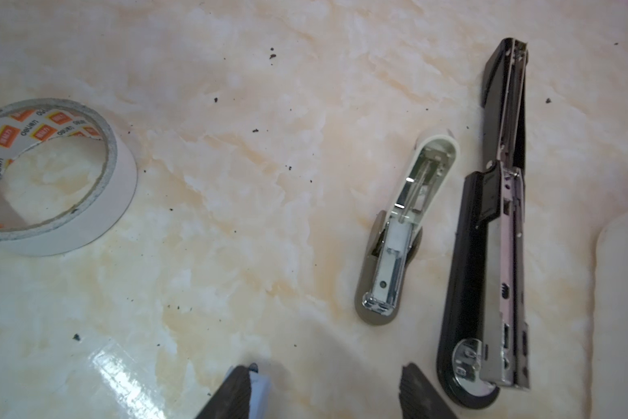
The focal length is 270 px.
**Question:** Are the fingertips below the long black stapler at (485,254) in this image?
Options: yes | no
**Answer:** yes

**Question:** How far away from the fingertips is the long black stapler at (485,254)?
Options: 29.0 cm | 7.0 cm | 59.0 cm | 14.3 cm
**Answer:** 14.3 cm

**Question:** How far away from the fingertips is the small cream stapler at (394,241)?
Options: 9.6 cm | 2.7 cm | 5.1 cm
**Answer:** 9.6 cm

